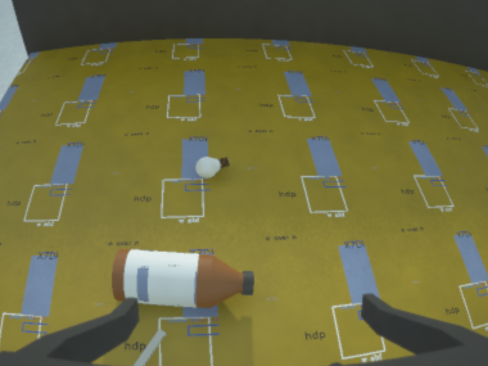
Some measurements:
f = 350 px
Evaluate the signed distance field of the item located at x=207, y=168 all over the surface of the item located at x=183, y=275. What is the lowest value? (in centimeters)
15.1 centimeters
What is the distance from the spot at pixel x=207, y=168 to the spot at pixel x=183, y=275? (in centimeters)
20.1 centimeters
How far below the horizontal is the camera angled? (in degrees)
50°
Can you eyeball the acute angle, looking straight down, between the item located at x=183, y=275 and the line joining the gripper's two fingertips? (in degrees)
2°
